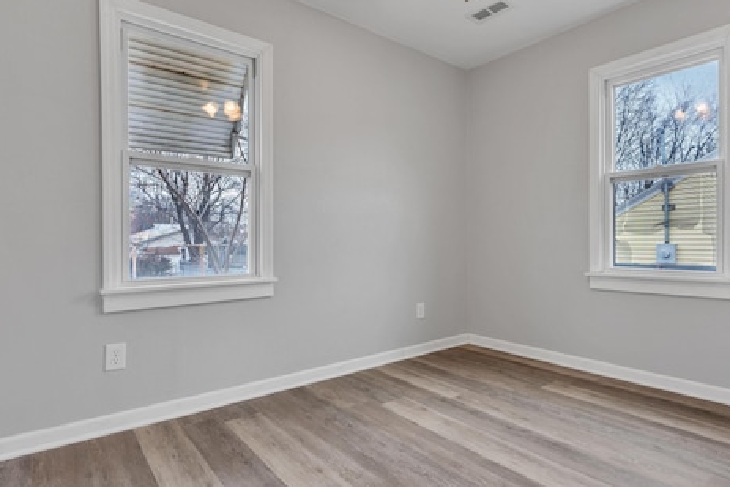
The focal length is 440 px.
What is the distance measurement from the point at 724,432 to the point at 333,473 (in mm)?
1991

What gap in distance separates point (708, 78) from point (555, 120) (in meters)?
1.04

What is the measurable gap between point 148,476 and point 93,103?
6.01ft

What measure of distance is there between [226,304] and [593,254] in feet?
8.48

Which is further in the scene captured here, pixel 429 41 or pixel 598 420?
pixel 429 41

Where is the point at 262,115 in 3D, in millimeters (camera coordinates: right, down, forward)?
(-645, -832, 2954)

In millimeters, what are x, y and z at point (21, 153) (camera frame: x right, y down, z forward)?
(-1591, -421, 2259)

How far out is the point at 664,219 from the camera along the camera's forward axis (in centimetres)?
277

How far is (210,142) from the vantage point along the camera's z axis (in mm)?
2863

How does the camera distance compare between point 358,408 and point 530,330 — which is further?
point 530,330

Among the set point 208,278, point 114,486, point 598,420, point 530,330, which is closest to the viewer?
point 114,486

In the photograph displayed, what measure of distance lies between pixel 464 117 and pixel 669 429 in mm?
3050

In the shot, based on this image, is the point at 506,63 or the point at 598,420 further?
the point at 506,63

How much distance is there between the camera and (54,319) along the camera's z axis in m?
2.33

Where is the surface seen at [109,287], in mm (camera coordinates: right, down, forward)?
(-1302, 230, 2437)

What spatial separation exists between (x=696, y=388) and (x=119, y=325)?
3416mm

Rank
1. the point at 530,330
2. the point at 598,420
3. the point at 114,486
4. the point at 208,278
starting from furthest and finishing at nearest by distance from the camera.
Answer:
1. the point at 530,330
2. the point at 208,278
3. the point at 598,420
4. the point at 114,486

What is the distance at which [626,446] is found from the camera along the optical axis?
6.54 ft

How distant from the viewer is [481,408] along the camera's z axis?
2553 millimetres

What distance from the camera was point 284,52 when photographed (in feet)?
10.0

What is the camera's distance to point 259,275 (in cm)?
297

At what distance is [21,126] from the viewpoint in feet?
7.41

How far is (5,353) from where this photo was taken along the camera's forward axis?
2.23 meters
